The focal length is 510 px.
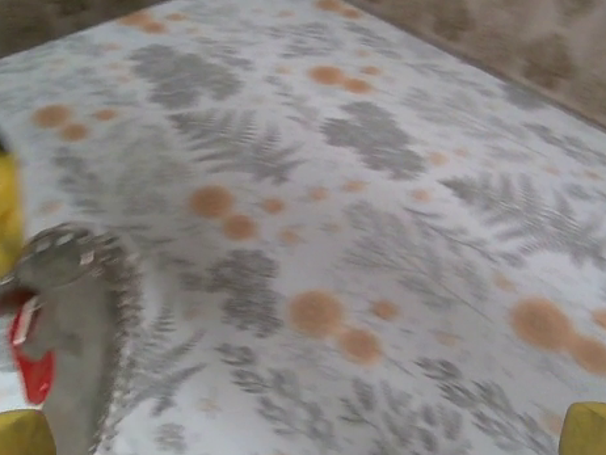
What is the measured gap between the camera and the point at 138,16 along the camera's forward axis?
0.69m

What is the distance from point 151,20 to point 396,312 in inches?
20.58

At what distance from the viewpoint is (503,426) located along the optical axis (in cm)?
33.6

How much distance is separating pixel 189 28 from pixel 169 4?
73 millimetres

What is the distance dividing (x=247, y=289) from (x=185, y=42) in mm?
386

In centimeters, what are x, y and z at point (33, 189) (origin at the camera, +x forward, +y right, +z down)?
(46.5, -24.6, -3.5)

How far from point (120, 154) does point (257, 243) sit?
0.18 meters

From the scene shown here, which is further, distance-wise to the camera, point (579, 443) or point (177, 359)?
point (177, 359)

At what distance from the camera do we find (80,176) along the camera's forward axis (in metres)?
0.48

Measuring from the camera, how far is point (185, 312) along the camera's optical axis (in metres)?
0.39

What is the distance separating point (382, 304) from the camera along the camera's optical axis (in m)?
0.40

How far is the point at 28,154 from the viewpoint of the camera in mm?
496

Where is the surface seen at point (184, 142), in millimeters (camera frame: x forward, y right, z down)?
(517, -120, -86)

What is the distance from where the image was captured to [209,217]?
450mm

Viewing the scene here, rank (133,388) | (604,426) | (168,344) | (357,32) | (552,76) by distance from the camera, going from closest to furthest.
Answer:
(604,426) < (133,388) < (168,344) < (552,76) < (357,32)

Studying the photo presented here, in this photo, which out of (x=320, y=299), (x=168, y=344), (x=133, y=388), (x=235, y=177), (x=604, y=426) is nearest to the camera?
(x=604, y=426)

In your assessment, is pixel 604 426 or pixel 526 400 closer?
pixel 604 426

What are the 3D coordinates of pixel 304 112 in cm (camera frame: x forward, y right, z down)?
(55.7, 0.2, -12.5)

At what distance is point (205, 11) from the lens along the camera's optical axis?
70.3 cm

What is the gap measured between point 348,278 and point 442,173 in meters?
0.16

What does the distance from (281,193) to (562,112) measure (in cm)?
34.4

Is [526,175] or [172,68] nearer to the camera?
[526,175]

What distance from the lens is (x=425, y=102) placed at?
22.71 inches
